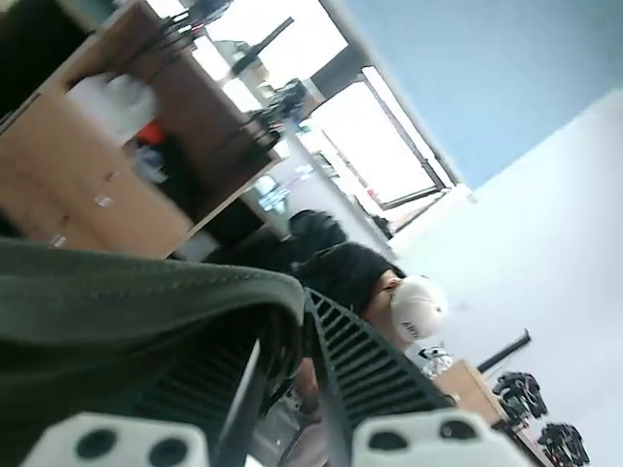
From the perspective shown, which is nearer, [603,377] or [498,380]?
[498,380]

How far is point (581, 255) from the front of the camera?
2160 millimetres

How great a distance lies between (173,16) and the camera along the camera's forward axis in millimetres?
1215

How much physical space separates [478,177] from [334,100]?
2.649 feet

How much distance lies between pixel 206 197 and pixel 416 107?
1.13 meters

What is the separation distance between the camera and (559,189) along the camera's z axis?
6.981 feet

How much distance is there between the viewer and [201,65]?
4.189ft

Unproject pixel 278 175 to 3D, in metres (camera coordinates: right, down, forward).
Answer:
(-0.220, -0.304, 2.280)

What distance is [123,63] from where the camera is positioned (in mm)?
1298

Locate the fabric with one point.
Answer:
[128, 303]

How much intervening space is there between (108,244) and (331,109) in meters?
1.30

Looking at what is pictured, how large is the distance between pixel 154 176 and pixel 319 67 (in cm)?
113.9

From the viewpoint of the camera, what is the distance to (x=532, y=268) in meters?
2.21

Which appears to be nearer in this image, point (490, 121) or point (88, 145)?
point (88, 145)

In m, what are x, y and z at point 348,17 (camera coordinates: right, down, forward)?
(0.119, -0.960, 1.950)

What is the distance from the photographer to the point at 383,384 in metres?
0.09

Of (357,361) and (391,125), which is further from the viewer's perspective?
(391,125)

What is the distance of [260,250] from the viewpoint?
195.9 cm
